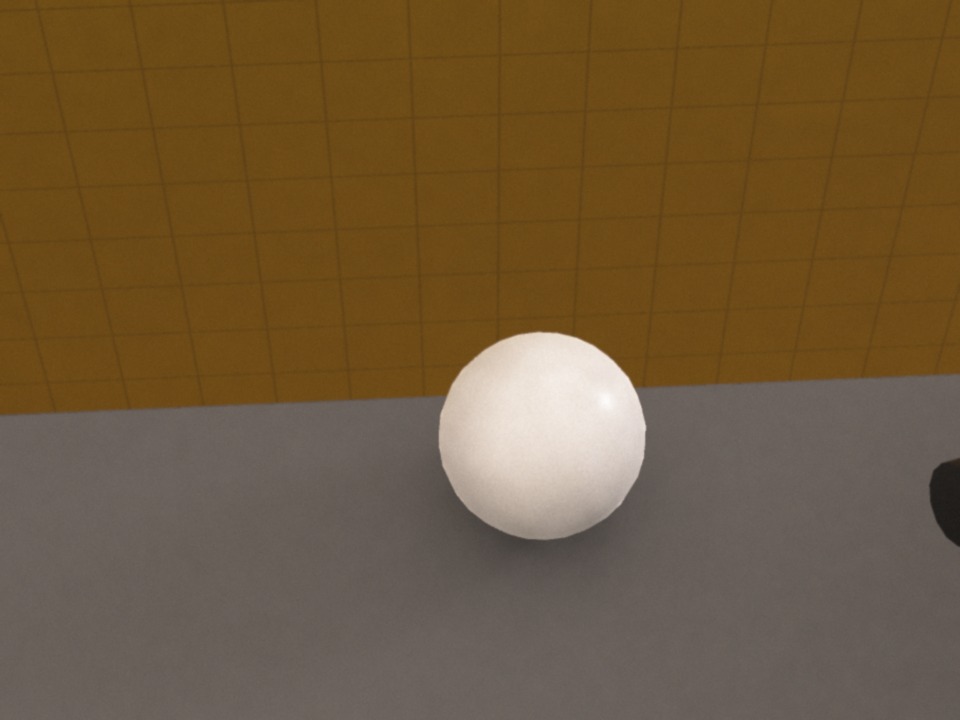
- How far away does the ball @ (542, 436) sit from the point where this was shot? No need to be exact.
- The ball @ (542, 436) sits about 0.64 m away.
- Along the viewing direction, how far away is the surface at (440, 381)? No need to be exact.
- The surface at (440, 381) sits about 1.34 m away.
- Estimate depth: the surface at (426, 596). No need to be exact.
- Depth: 0.68 m.
